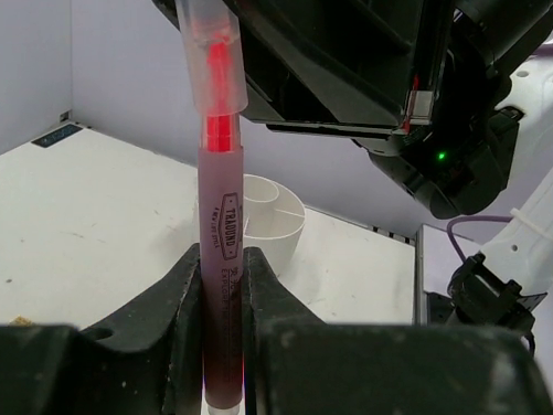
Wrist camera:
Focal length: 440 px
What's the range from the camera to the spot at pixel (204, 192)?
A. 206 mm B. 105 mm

B.

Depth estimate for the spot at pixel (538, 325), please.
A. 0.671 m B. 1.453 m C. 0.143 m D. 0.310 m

A.

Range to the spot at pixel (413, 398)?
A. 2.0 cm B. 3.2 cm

B.

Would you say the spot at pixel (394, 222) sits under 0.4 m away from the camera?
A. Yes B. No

B.

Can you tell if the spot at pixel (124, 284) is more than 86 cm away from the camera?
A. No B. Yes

A.

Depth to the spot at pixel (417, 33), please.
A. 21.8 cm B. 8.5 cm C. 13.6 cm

C.

